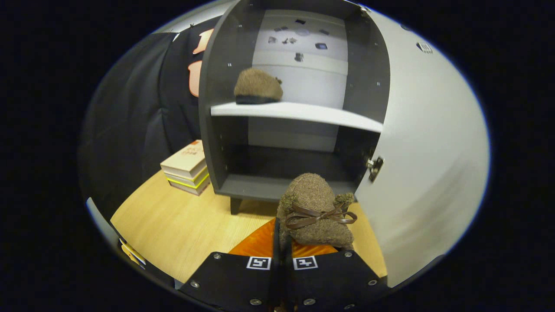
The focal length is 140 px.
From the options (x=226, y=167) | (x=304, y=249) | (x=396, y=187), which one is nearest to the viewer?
(x=304, y=249)

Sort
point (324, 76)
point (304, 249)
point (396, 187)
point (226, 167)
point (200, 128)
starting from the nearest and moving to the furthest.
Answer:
point (304, 249) < point (396, 187) < point (200, 128) < point (226, 167) < point (324, 76)

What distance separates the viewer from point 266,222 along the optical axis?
337 millimetres

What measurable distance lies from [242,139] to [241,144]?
0.058 ft

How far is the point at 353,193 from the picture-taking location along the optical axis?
11.50 inches

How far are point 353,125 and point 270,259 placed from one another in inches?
9.62

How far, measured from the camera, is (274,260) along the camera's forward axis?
68mm

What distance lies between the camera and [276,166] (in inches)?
15.15

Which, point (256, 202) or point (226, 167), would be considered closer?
point (226, 167)

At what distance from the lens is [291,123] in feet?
1.499

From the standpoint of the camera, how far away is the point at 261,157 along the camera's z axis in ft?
1.385

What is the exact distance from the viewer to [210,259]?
0.186 ft

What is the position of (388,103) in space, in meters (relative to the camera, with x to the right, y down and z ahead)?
(0.187, -0.117, 0.174)

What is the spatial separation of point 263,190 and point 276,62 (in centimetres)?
46.8

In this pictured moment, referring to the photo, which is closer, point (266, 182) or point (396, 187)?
point (396, 187)

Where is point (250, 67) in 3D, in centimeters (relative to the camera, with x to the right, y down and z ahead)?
(-10.2, -35.5, 35.9)

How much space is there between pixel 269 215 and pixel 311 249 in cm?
29.5

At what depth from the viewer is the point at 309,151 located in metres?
0.488

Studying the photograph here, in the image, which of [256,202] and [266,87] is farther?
[256,202]

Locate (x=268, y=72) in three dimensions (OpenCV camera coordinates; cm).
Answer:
(-4.6, -35.0, 39.4)

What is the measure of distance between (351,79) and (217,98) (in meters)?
0.414

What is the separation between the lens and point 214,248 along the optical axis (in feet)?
0.788

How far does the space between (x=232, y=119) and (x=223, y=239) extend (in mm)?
336
